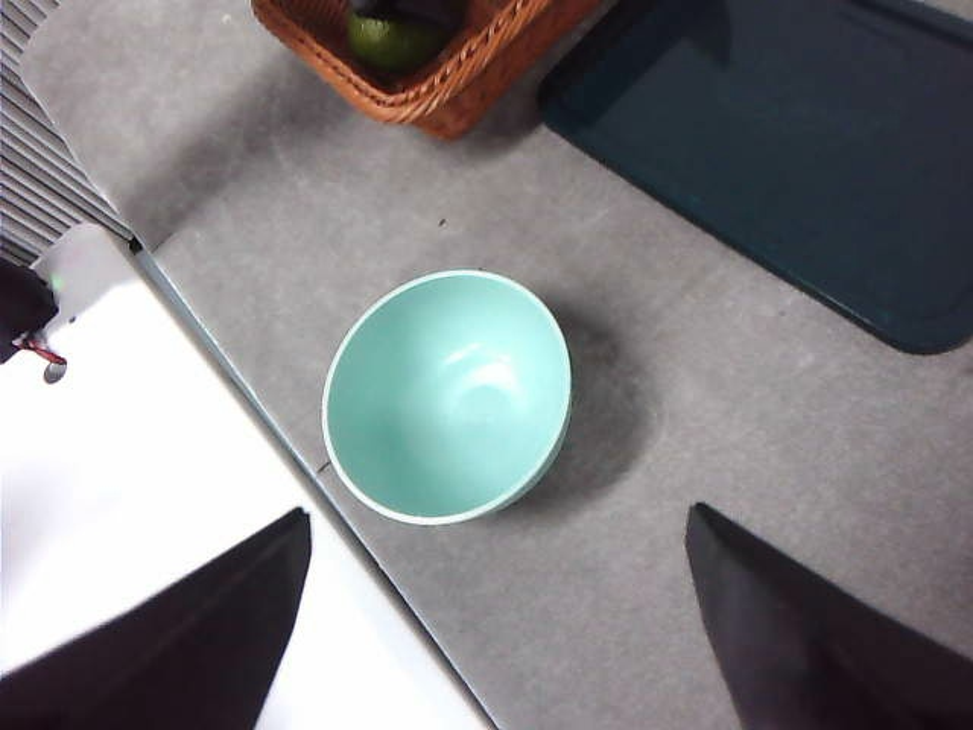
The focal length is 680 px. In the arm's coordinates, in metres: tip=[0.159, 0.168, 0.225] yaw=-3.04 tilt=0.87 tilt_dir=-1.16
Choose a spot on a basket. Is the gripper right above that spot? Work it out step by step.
Basket: at (458, 78)
Spot straight below the gripper: (655, 626)
Error right in the image ≈ -0.068 m
Error up in the image ≈ 0.266 m
Image right, in the arm's axes = (cos(yaw), sin(yaw)) = (cos(-3.04), sin(-3.04)) = (-0.995, -0.101)
Image up, in the arm's axes = (-sin(yaw), cos(yaw)) = (0.101, -0.995)
Move = error right * image right + error up * image up = -0.068 * (-0.995, -0.101) + 0.266 * (0.101, -0.995) = (0.095, -0.258) m
Goal = tip + move = (0.159, 0.168) + (0.095, -0.258) = (0.254, -0.090) m
Length of the move = sqrt(0.095^2 + (-0.258)^2) = 0.275 m
Lined up (within 0.02 m)? 0.275 >= 0.02, so no
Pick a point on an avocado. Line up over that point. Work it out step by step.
Avocado: at (393, 37)
Spot straight below the gripper: (655, 626)
Error right in the image ≈ -0.121 m
Error up in the image ≈ 0.338 m
Image right, in the arm's axes = (cos(yaw), sin(yaw)) = (cos(-3.04), sin(-3.04)) = (-0.995, -0.101)
Image up, in the arm's axes = (-sin(yaw), cos(yaw)) = (0.101, -0.995)
Move = error right * image right + error up * image up = -0.121 * (-0.995, -0.101) + 0.338 * (0.101, -0.995) = (0.155, -0.324) m
Goal = tip + move = (0.159, 0.168) + (0.155, -0.324) = (0.314, -0.156) m
Length of the move = sqrt(0.155^2 + (-0.324)^2) = 0.359 m
Lined up already (within 0.02 m)? 0.359 >= 0.02, so no
